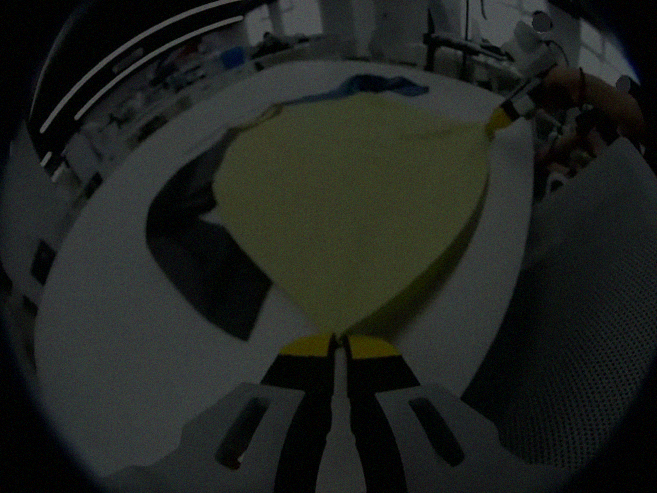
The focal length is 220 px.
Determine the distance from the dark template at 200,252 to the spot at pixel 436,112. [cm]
41.5
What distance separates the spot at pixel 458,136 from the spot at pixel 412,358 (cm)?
28.9
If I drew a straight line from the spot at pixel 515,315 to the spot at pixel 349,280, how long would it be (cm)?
13.8
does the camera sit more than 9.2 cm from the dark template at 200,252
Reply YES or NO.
YES
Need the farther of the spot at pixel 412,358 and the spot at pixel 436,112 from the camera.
spot at pixel 436,112
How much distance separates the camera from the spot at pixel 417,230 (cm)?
16.9
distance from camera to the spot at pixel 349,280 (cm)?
15.0
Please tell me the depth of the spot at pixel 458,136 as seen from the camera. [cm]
25.1
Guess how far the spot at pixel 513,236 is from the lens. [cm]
16.0
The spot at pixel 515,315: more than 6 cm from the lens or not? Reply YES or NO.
YES
